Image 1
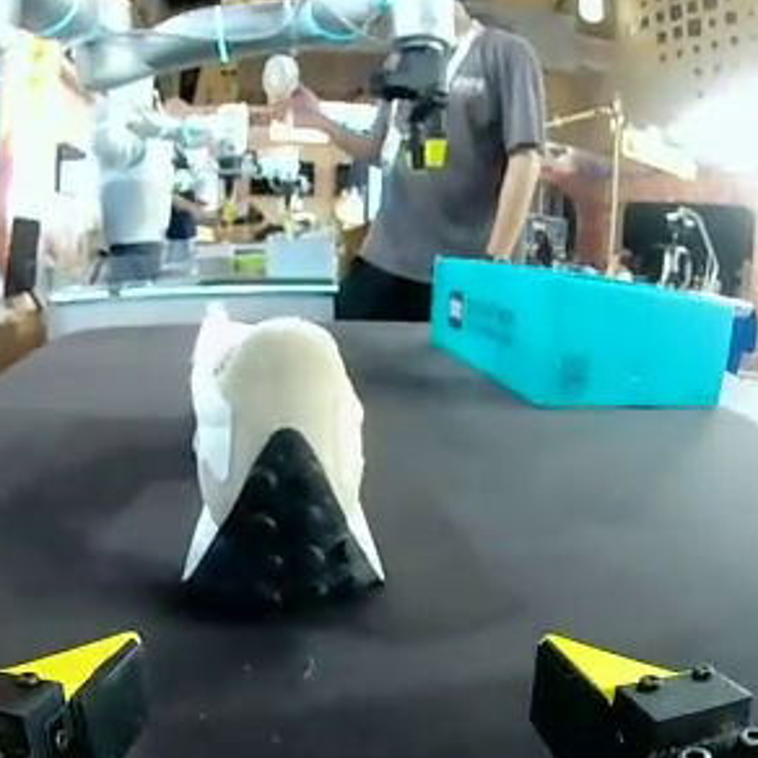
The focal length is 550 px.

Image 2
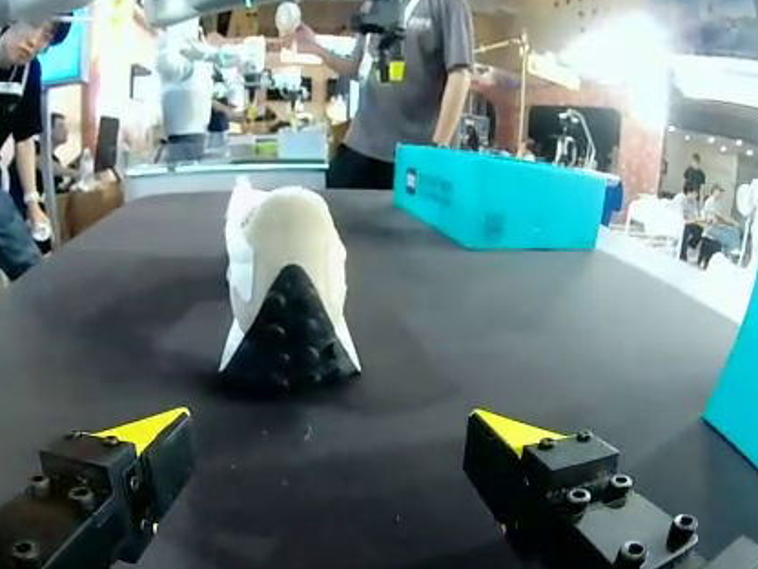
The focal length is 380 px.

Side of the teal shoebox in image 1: right.
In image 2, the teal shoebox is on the right.
